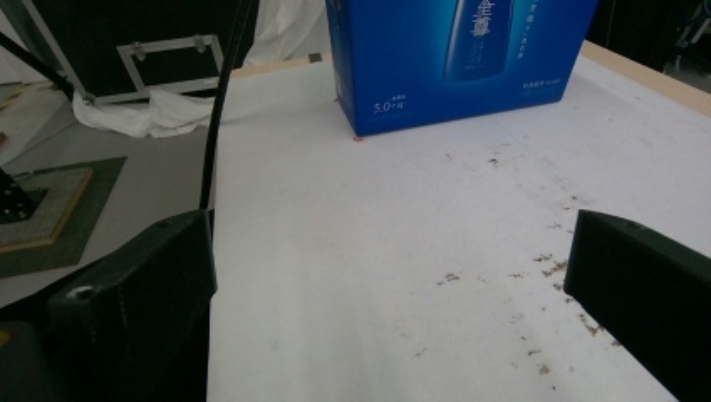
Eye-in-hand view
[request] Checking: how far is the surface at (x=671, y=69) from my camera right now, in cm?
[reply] Close to 195.3 cm.
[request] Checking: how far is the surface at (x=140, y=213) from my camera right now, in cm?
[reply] Close to 130.4 cm.
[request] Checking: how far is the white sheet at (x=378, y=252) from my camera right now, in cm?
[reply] Close to 27.2 cm.
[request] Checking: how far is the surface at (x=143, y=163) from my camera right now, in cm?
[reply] Close to 153.4 cm.
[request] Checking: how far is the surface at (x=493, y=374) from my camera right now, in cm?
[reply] Close to 20.1 cm.
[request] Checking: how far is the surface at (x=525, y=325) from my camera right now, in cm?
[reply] Close to 22.1 cm.
